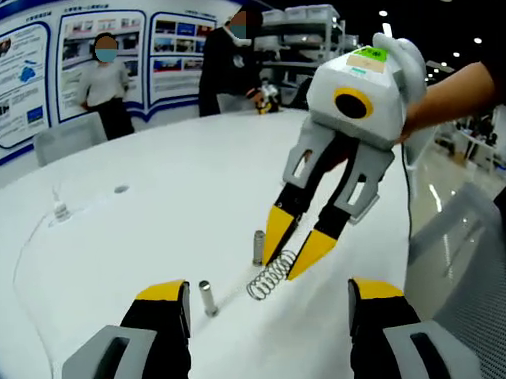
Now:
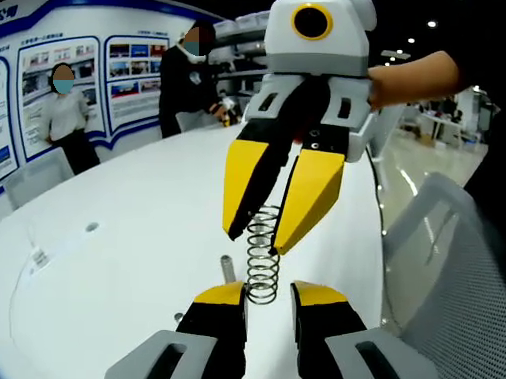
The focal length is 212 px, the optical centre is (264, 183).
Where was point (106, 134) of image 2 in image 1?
[144, 106]
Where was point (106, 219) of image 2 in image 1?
[135, 184]
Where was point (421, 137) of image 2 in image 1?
[454, 154]
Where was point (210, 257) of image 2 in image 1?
[237, 233]
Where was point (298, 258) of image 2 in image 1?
hidden
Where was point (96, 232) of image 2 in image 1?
[124, 195]
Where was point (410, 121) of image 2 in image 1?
[446, 136]
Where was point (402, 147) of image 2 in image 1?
[435, 162]
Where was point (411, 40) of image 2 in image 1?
[456, 54]
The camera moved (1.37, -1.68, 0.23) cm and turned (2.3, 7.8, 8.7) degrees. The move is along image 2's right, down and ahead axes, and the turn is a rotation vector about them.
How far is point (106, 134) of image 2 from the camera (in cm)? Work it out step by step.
Match in image 1: (144, 106)
Lens distortion: too large to triangulate
Depth by eye ≈ 175.9 cm
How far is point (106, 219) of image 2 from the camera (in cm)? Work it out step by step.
Match in image 1: (135, 184)
Lens distortion: too large to triangulate
Depth by eye ≈ 41.5 cm
